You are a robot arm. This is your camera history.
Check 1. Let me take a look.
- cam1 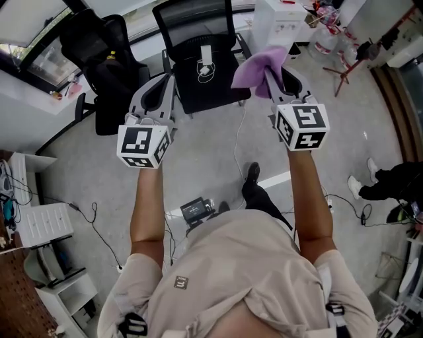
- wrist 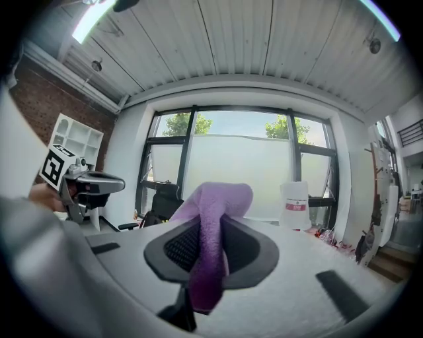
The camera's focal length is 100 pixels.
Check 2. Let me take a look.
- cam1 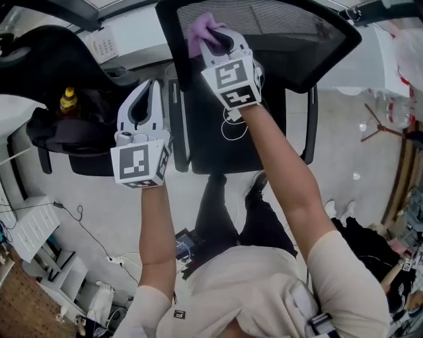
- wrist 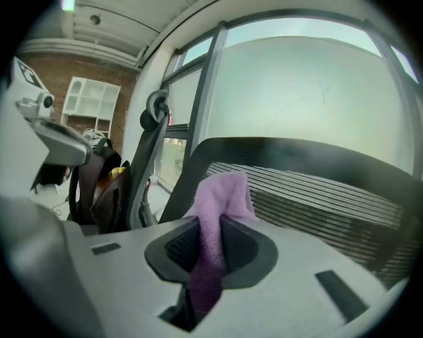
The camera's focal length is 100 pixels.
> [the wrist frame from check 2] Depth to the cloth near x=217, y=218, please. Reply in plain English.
The depth is 0.09 metres.
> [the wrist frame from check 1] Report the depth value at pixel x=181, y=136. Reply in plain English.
Maybe 1.68 metres.
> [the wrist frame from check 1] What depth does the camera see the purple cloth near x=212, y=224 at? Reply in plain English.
0.09 metres.
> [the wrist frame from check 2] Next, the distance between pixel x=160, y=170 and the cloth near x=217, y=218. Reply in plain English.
They're about 1.60 metres apart.
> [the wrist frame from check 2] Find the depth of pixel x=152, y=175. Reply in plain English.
Around 1.38 metres.
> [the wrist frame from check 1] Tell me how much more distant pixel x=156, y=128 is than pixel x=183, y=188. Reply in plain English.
The gap is 0.43 metres.
